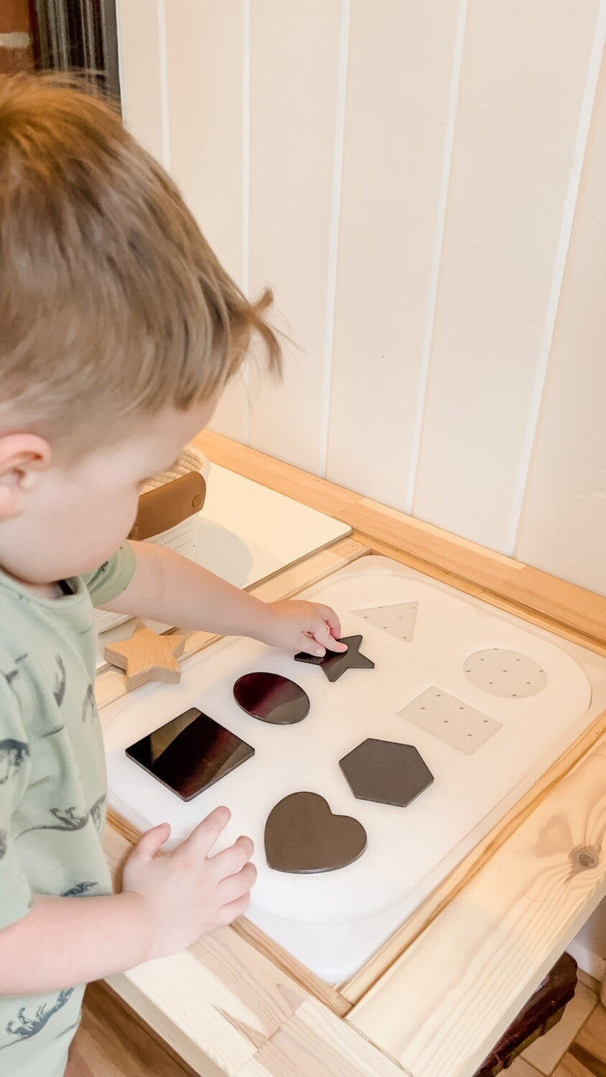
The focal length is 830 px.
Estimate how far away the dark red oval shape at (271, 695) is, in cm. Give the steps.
Opposite edges: (234, 685), (309, 712)
Physical size ~ 6.3 cm
Size in the image = sqrt((309 - 234)**2 + (712 - 685)**2) = 80 px
Distance from the camera = focal length * physical size / size in the image = 830 * 6.3 / 80 = 65.4 cm
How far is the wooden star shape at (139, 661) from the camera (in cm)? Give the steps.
Opposite edges: (103, 650), (183, 650)
Physical size ~ 6.4 cm
Size in the image = 183 - 103 = 80 px
Distance from the camera = focal length * physical size / size in the image = 830 * 6.4 / 80 = 66.4 cm
